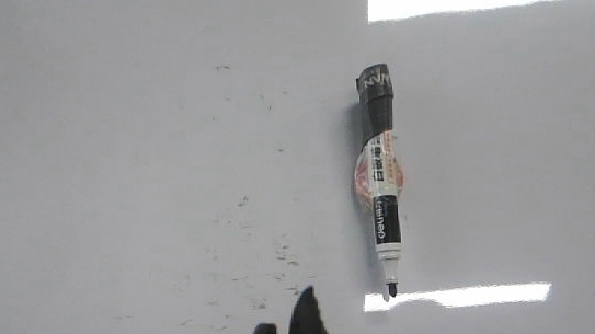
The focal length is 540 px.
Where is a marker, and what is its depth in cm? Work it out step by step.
Pixel: (385, 177)
Opposite edges: (379, 64), (379, 261)
Apparent span = 261 - 64 = 197 px
True span: about 11.7 cm
Depth = focal length * true span / apparent span = 540 * 11.7 / 197 = 32.1 cm
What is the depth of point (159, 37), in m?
0.36
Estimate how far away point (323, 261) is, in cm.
33.0
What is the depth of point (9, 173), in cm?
35.3
